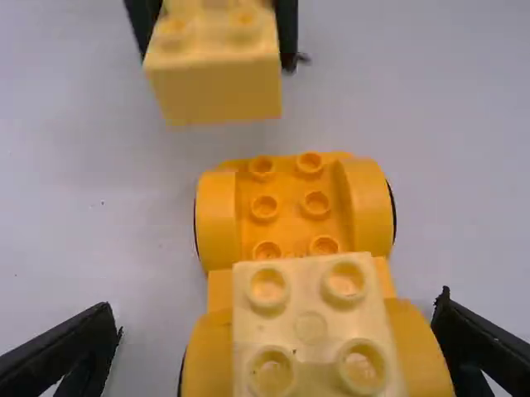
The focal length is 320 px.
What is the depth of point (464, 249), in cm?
11.7
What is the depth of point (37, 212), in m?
0.13
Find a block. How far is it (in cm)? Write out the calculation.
Pixel: (311, 331)
Edge pixels: (233, 324), (388, 324)
Apparent size = 388 - 233 = 155 px
Actual size ≈ 3.2 cm
Distance = focal length · actual size / apparent size = 320 · 3.2 / 155 = 6.6 cm
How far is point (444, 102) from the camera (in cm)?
16.0
